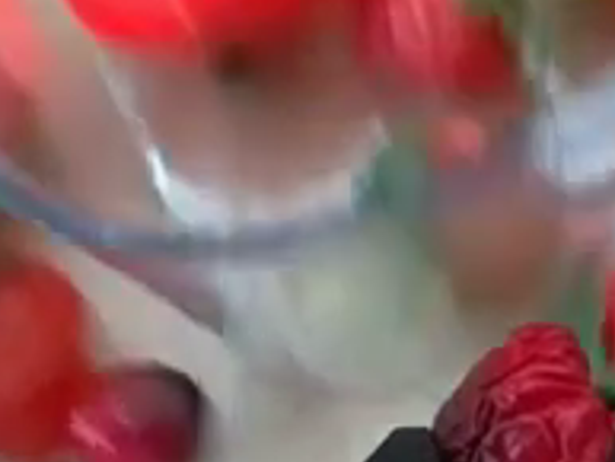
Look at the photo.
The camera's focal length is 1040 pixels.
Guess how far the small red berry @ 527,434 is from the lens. Roughly 9.2cm.
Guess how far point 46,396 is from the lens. Roughly 17.4cm.
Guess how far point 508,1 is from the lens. Roughly 18.5cm.
